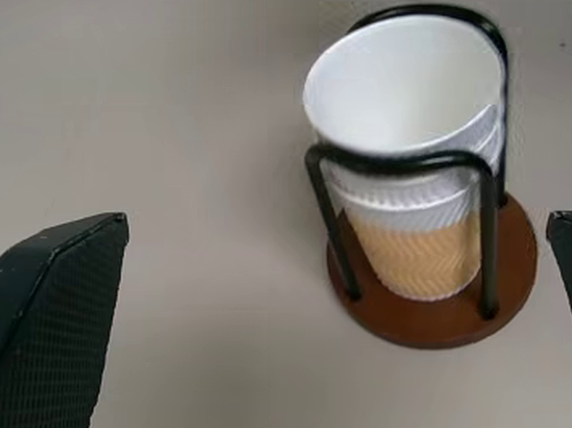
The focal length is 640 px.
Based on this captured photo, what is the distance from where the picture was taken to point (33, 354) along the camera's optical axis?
0.067m

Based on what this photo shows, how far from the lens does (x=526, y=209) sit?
32.4 cm

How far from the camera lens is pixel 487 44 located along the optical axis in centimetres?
23.0

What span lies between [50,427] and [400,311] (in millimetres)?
240

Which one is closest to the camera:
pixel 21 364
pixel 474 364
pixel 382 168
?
pixel 21 364

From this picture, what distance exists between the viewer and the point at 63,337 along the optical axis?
2.97 inches

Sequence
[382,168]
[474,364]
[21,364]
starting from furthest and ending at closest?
1. [474,364]
2. [382,168]
3. [21,364]

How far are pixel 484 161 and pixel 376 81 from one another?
0.062 meters

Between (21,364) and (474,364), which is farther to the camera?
(474,364)

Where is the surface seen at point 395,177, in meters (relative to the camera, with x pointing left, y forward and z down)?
(-0.037, 0.217, -0.012)

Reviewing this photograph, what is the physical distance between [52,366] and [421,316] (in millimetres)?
240

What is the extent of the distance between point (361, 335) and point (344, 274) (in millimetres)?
35

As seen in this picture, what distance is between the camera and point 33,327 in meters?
0.068

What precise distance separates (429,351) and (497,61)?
13.6 centimetres

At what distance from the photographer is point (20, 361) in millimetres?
65

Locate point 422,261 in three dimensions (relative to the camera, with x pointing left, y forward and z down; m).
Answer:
(-0.056, 0.264, 0.019)

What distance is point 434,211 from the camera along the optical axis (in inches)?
9.25

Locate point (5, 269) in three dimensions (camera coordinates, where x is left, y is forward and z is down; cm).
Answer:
(3.3, 7.4, 0.7)

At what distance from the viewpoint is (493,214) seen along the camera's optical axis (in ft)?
0.777

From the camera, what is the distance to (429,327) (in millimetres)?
290

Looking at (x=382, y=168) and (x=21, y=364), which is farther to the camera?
(x=382, y=168)

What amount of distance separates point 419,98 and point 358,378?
130 mm
